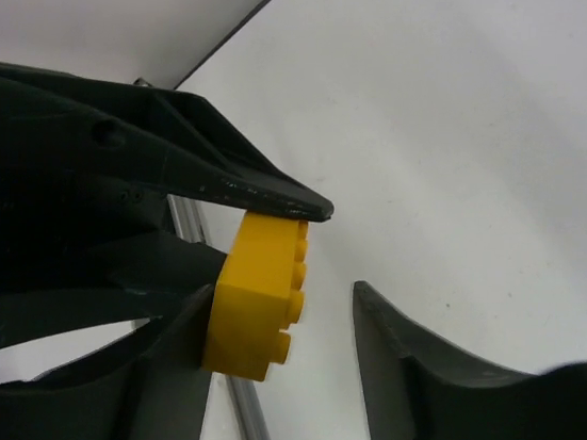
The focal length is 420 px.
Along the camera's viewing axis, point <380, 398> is 99 millimetres out.
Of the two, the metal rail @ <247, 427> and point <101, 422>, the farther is the metal rail @ <247, 427>.
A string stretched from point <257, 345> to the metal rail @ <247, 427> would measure 355 millimetres.
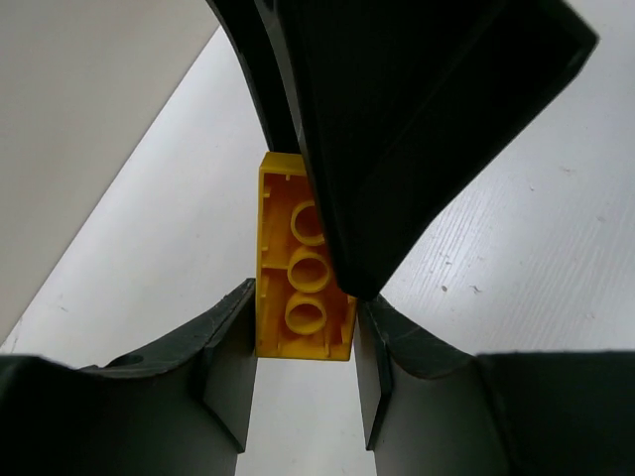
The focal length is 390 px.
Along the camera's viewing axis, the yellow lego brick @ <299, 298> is 116 millimetres out.
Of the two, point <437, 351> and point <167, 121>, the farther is point <167, 121>.
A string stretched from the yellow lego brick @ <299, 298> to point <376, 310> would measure 24 millimetres.
